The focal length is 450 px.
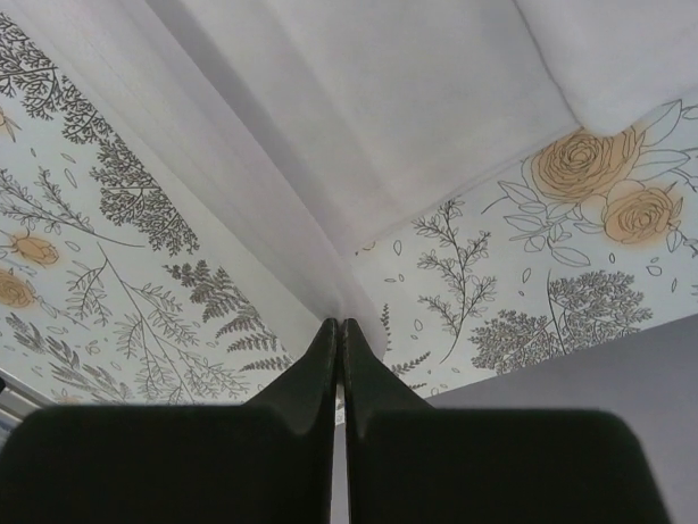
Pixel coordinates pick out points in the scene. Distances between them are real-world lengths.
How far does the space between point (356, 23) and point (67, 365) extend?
10.22 inches

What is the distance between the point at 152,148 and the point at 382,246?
0.338 feet

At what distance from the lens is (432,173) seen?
0.180 meters

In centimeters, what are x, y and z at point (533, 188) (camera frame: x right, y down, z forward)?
(7.5, -3.0, 18.1)

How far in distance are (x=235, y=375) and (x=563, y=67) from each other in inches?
8.97

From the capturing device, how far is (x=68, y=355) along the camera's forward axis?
26.5cm

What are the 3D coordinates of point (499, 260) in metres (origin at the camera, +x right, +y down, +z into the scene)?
(0.069, 0.000, 0.205)

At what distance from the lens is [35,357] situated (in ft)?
0.882

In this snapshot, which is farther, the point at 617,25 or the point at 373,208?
the point at 373,208

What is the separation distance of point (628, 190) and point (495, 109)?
0.067 metres

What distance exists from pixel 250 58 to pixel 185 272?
0.109m

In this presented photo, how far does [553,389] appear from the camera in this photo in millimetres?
257

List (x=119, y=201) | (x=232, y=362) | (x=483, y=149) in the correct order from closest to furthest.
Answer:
(x=483, y=149)
(x=119, y=201)
(x=232, y=362)

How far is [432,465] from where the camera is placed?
0.101 feet

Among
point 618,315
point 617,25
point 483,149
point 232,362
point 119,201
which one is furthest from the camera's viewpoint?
point 232,362

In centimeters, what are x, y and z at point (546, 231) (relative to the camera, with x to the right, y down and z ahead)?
(8.5, -1.3, 19.4)

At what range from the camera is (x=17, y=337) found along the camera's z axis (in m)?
0.257

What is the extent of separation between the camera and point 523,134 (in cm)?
16.8

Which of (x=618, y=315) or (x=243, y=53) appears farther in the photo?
(x=618, y=315)

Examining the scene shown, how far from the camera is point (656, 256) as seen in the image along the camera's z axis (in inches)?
7.82

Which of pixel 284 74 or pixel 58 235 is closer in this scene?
pixel 284 74

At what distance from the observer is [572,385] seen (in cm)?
25.2

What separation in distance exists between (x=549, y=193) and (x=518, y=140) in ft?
0.094
